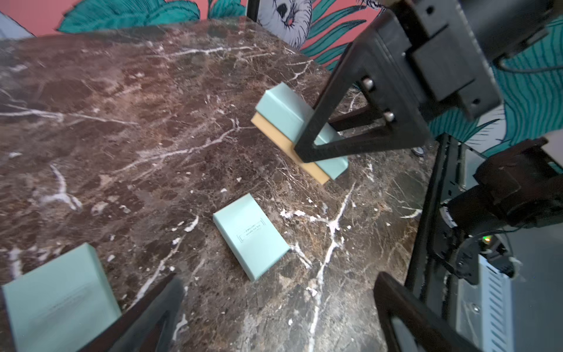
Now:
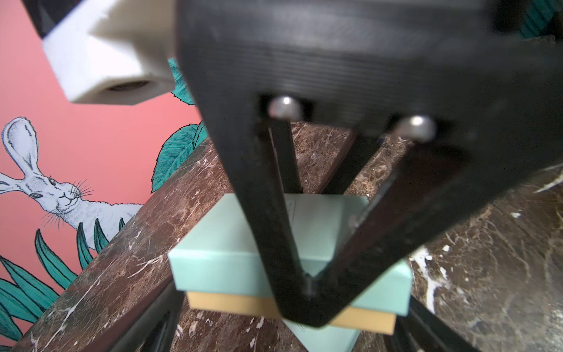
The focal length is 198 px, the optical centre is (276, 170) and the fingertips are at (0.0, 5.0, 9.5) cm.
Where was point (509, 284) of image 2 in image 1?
[372, 257]
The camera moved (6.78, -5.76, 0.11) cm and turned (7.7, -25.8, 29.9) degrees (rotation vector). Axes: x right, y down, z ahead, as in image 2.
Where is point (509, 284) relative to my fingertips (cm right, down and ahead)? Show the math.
In image 1: (372, 257)
Lens distortion: small, but non-square pixels can throw off triangulation
Depth by eye: about 17.1 cm
Right of the camera: about 20.2 cm
Down from the camera: about 9.2 cm
Offset = (right, down, depth) - fingertips = (20.2, 9.2, 17.1) - (0.0, 5.0, 9.5) = (20.2, 4.2, 7.6) cm
Is that point where the fingertips would close? no
